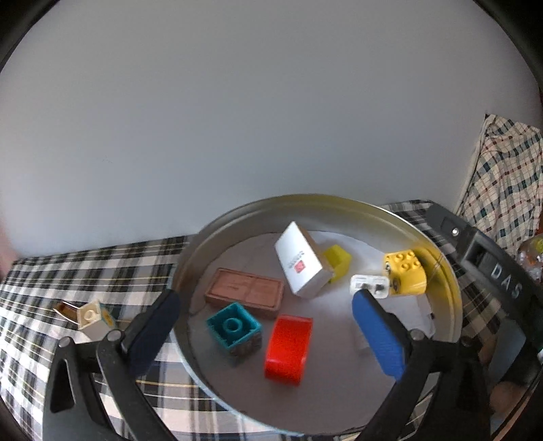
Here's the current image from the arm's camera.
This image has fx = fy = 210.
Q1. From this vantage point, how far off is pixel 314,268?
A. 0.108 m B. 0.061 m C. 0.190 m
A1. C.

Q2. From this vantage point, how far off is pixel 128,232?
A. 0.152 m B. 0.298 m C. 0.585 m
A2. B.

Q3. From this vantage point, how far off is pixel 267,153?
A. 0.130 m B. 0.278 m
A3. B.

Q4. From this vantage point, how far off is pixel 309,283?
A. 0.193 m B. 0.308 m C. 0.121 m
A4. A.

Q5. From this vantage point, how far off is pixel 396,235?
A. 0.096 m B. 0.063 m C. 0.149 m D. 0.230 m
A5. D.

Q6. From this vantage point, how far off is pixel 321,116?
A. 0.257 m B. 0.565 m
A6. A.

